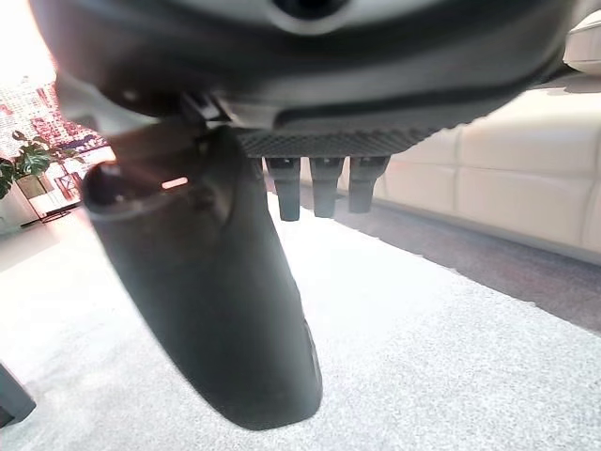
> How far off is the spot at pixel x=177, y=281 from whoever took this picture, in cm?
6.0 centimeters
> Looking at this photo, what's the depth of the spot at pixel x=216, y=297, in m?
0.064 meters
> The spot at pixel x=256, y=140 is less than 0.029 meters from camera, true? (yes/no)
No
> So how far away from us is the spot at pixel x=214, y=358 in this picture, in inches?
2.7 inches
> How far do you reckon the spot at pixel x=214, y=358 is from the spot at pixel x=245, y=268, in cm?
2.4 centimeters
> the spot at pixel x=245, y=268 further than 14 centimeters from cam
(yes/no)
No
